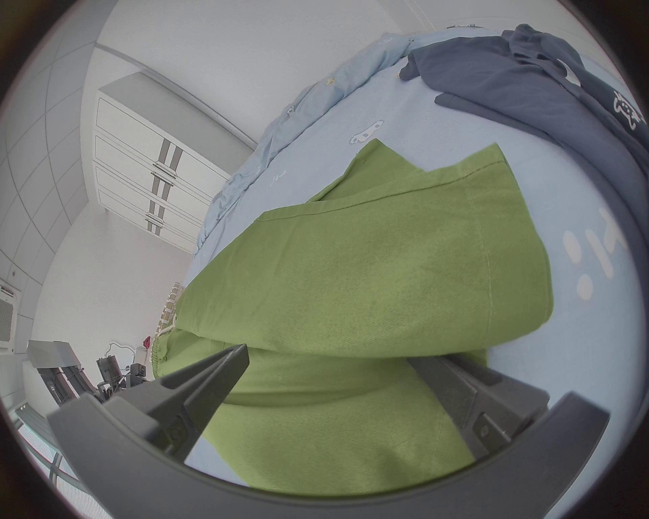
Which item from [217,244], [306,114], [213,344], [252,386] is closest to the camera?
[252,386]

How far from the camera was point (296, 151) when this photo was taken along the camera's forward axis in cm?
37.6

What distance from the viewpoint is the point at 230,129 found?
1242 mm

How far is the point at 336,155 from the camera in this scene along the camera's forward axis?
0.709ft

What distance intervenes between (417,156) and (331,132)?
0.746ft

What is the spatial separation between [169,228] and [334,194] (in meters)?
2.360

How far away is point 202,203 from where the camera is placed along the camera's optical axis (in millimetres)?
1366

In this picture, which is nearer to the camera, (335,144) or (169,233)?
(335,144)

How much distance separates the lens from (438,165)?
4.07 inches

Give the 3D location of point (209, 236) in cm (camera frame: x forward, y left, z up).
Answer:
(88.3, 65.0, 13.2)

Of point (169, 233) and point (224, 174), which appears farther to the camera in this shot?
point (169, 233)

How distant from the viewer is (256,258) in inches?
6.14

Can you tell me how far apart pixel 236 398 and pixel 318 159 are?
315 mm

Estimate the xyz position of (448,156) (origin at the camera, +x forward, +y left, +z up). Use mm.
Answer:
(100, -91, 75)

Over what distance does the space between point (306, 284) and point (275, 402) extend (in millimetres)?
83

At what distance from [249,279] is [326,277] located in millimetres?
84

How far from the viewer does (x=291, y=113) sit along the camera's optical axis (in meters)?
0.494

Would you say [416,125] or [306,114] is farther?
[306,114]

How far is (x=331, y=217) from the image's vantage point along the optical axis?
0.122 metres

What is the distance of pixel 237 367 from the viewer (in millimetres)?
75

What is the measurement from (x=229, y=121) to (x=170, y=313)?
5.438ft

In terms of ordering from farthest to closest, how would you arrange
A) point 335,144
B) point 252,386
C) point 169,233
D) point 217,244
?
point 169,233 → point 217,244 → point 335,144 → point 252,386

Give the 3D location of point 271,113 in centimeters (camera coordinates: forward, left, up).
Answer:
(117.2, 43.6, 122.5)
